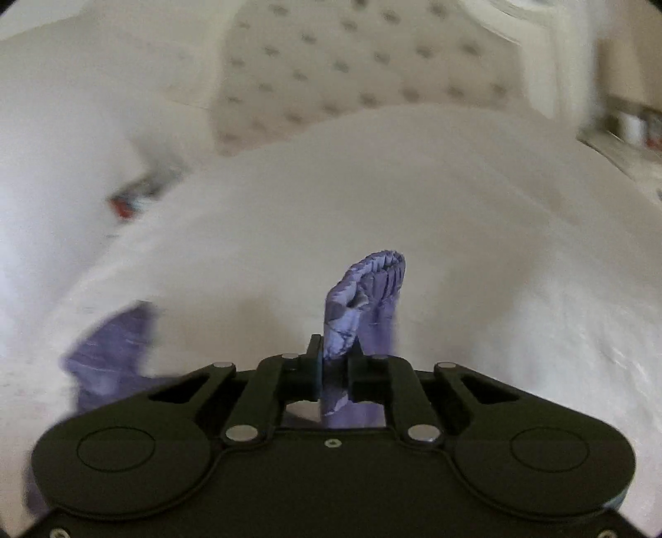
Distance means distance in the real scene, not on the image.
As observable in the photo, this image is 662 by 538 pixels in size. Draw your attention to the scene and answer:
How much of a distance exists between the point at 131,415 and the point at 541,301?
33.3 centimetres

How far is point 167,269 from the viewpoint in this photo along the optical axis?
1.866 feet

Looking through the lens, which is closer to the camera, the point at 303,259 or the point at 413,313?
the point at 413,313

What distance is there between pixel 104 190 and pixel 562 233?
1931 mm

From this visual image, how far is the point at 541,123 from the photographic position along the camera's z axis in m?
0.54

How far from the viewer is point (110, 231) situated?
137.1 cm

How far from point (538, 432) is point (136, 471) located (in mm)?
86

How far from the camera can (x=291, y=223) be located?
1.794 ft

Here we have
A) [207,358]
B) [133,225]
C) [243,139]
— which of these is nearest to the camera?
[207,358]

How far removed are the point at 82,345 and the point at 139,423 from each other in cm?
59.8

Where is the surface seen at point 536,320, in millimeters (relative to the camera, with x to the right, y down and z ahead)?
(195, 41, 252)

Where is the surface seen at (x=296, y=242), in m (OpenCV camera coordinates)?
(-0.066, -0.059, 0.500)

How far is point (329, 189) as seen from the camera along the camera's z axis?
58.7cm

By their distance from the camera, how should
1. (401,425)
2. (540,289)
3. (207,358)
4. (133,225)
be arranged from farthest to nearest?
(133,225), (207,358), (540,289), (401,425)

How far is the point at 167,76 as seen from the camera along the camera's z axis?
99.6cm

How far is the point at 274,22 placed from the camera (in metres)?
0.74

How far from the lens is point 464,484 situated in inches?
1.73

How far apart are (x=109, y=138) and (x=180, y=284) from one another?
1512 millimetres

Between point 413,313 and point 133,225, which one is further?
point 133,225

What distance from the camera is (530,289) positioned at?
28.3 centimetres

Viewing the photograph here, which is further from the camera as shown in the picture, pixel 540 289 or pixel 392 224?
pixel 392 224

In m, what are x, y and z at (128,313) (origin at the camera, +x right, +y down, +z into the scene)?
(-0.403, 0.069, 0.493)

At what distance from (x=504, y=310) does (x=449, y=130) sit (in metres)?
0.50
